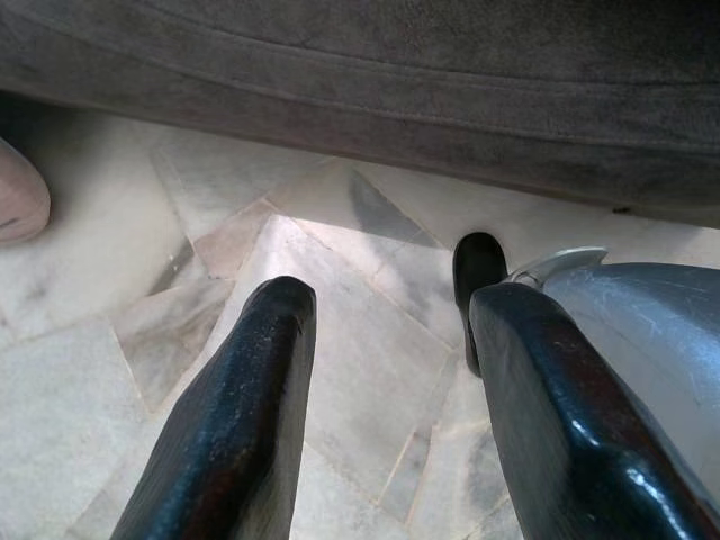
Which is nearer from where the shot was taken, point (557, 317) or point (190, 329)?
point (557, 317)

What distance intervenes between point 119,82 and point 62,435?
2.003ft

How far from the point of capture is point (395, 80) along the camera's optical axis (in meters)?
0.250

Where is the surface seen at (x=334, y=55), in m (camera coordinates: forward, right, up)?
(0.247, -0.015, 0.115)

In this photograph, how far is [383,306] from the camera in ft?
2.103

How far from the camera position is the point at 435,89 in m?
0.249

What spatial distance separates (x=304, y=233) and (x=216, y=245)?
132mm

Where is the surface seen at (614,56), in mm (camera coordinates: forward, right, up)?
(215, 119, 100)

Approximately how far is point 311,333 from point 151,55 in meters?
0.258

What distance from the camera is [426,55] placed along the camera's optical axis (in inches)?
9.28

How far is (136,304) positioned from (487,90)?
0.611 meters

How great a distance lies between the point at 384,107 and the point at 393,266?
1.260ft

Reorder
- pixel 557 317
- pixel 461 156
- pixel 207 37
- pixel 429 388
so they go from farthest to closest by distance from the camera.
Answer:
pixel 429 388 → pixel 461 156 → pixel 207 37 → pixel 557 317

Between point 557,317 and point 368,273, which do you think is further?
point 368,273

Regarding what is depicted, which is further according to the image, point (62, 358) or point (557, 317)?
point (62, 358)

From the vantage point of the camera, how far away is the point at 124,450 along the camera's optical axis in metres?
0.677

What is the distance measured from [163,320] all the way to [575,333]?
0.689 metres

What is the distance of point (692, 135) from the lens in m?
0.233

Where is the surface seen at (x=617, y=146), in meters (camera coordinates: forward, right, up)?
(0.251, 0.140, 0.067)

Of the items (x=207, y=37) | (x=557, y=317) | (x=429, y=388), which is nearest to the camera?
(x=557, y=317)

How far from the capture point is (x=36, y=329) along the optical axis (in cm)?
69.4

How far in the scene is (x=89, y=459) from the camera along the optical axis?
68.3cm

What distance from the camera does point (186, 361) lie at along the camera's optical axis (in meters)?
0.669
